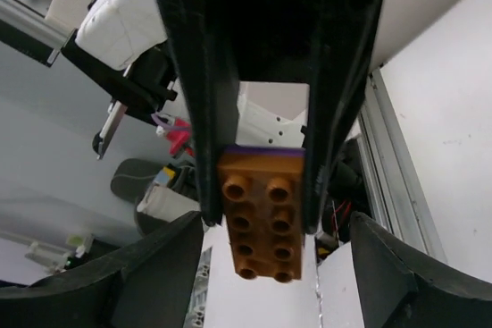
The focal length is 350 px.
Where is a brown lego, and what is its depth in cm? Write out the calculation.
Location: (260, 180)
Edges: (225, 214), (300, 214)
Size in the image = 300 - 225 = 75 px
Actual size ~ 2.9 cm
Depth = focal length * actual size / size in the image = 350 * 2.9 / 75 = 13.5 cm
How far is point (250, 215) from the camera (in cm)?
13.2
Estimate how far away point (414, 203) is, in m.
0.506
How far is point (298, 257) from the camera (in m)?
0.140
